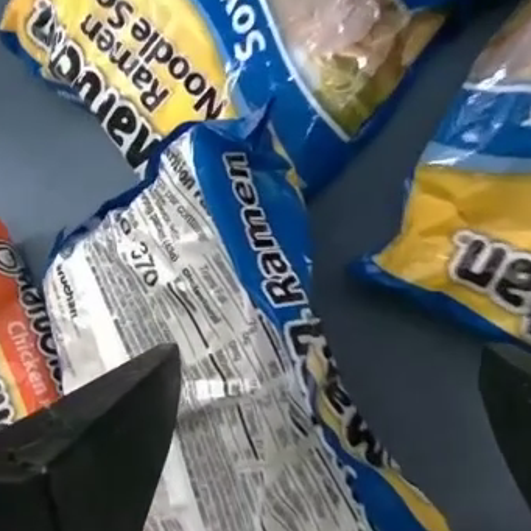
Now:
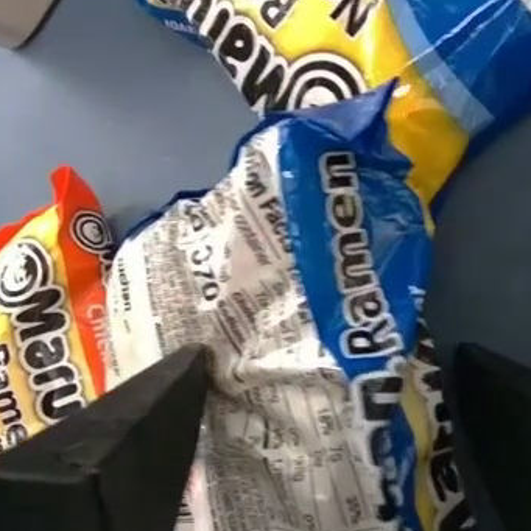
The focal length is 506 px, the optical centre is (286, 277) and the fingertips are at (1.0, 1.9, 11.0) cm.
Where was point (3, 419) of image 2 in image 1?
out of view
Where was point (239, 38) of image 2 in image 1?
[124, 116]
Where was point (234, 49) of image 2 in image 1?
[120, 124]
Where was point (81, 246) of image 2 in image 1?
out of view
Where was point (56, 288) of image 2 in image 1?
out of view
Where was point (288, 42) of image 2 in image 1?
[163, 124]
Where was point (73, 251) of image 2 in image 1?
out of view
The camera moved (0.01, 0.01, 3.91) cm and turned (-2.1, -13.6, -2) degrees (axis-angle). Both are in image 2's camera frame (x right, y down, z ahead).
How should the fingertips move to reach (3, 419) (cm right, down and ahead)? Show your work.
Same point in image 1: out of view, so can't triangulate
Estimated depth ≈ 13.2 cm
Right of the camera = (x - centre x) * depth / focal length = (3 - 286) * 13.2 / 506 = -7.4 cm
Down from the camera = (y - centre y) * depth / focal length = (419 - 277) * 13.2 / 506 = 3.7 cm
Offset = (right, down, depth) - fingertips = (-7.4, 3.7, 13.2) - (1.0, 1.9, 11.0) = (-8.4, 1.8, 2.2) cm
Would the fingertips close on that exact spot? no
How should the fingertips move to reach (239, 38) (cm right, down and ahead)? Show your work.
Same point in image 1: (124, 116)
Lens distortion: small
With the camera's turn undone = (124, 116) rotated by (2.1, 13.6, 2) degrees = (254, 100)
Parallax in y = 100 - 38 = 62 px
Pixels from centre = 100 - 277 = -177 px
Depth = (focal length * move down - pixels from centre * move ahead) / parallax = (506 * 0.01 - (-177) * 3.91) / 62 = (5.06 - (-692.07)) / 62 = 697.13 / 62 = 11.2 cm
Right of the camera = (x - centre x) * depth / focal length = (239 - 286) * 11.2 / 506 = -1.0 cm
Down from the camera = (y - centre y) * depth / focal length = (38 - 277) * 11.2 / 506 = -5.3 cm
Offset = (right, down, depth) - fingertips = (-1.0, -5.3, 11.2) - (1.0, 1.9, 11.0) = (-2.0, -7.2, 0.2) cm
Would the fingertips close on that exact spot? no
